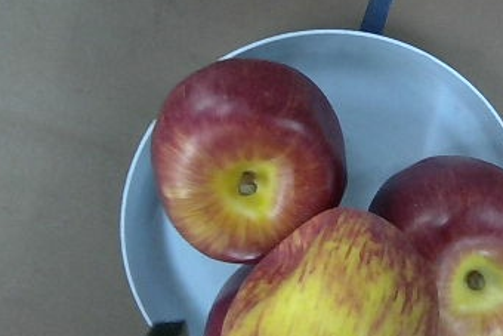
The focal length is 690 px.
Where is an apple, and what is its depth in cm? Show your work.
Location: (247, 144)
Edges: (165, 207), (326, 97)
Apparent size = √((326 − 165)² + (207 − 97)²) = 195 px
Physical size ≈ 7.2 cm
Depth = focal length × physical size / apparent size = 690 × 7.2 / 195 = 25.5 cm
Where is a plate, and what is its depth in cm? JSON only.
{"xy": [406, 108], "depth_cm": 31.3}
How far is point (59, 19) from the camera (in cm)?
30.0
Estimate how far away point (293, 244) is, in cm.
22.1
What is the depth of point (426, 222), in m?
0.261
